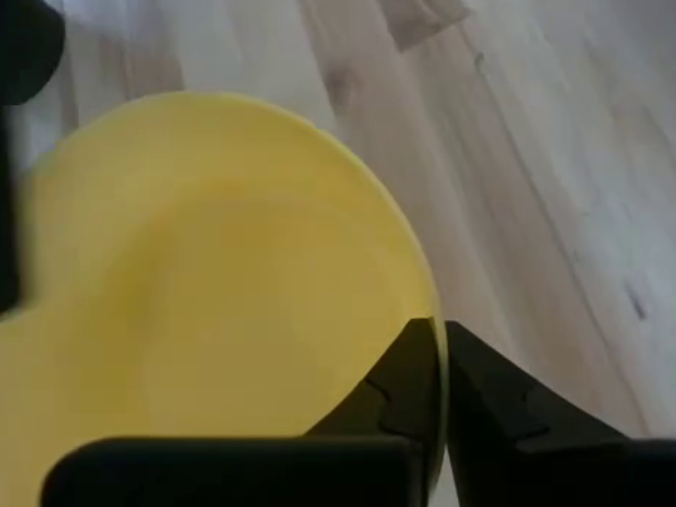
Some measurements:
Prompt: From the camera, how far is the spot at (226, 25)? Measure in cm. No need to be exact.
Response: 30 centimeters

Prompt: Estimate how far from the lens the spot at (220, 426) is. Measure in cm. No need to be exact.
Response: 14 centimeters

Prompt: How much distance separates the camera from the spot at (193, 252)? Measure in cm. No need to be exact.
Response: 15 centimeters

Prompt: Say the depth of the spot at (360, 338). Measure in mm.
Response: 132 millimeters

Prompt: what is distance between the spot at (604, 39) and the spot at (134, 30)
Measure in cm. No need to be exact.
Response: 30 centimeters

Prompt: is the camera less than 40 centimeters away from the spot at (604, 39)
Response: yes

